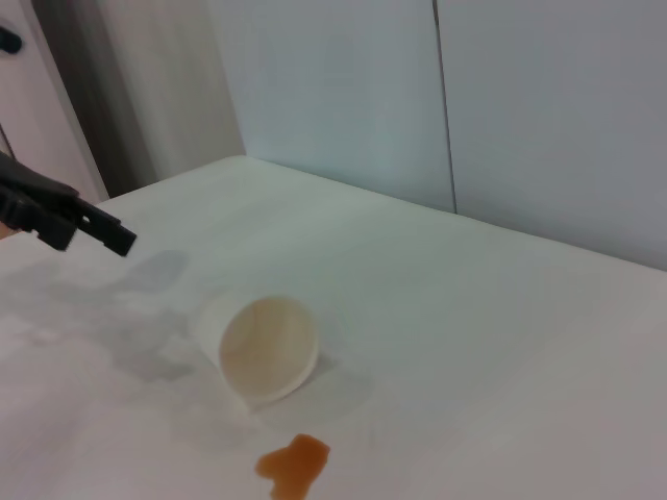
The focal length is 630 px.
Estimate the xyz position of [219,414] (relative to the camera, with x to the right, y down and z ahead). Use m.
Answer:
(-0.081, 0.108, 0.423)

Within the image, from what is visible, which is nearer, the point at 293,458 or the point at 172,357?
the point at 293,458

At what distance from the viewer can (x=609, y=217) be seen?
1.675 ft

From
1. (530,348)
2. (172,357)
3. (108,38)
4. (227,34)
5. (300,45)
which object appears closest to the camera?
(530,348)

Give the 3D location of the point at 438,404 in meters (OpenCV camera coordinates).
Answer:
(0.061, 0.096, 0.396)

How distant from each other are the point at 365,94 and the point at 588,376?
1.295ft

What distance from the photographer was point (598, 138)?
1.602 ft

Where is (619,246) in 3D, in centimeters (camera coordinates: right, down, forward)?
(22.6, -0.4, 51.5)

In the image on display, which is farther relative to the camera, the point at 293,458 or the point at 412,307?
the point at 412,307

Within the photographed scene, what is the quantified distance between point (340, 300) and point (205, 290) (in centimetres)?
14.0

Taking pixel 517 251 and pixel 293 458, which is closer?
pixel 293 458

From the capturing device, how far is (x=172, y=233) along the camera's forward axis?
0.725 m

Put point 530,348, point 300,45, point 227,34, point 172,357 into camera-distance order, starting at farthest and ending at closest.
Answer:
point 227,34, point 300,45, point 172,357, point 530,348

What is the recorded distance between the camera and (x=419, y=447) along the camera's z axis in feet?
1.199

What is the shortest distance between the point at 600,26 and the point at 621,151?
0.304 ft

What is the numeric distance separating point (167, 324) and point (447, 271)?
245mm

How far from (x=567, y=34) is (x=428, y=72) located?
148 mm

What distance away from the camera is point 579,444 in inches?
13.77

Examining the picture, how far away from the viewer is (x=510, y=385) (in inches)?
15.75

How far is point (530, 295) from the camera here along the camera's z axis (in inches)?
19.12

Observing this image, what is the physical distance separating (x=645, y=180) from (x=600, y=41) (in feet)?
0.353

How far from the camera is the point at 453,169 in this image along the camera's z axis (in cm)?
62.1

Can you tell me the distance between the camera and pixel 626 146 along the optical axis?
47.4 centimetres
